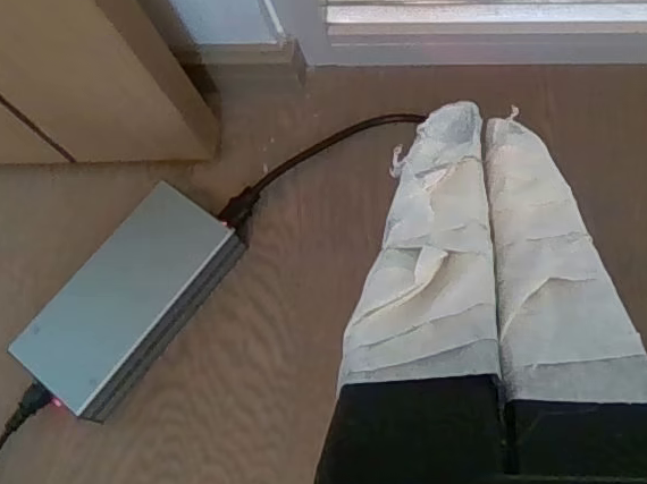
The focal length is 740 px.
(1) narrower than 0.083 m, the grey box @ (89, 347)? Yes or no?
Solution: no
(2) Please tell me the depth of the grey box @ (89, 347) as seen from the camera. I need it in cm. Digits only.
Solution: 66
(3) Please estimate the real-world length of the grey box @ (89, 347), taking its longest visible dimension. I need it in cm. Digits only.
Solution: 20
